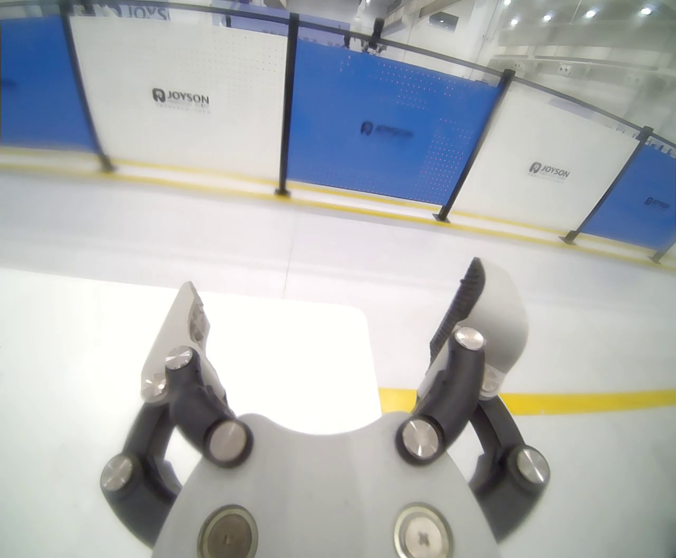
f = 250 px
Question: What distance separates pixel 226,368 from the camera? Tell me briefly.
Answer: Close to 0.4 m.

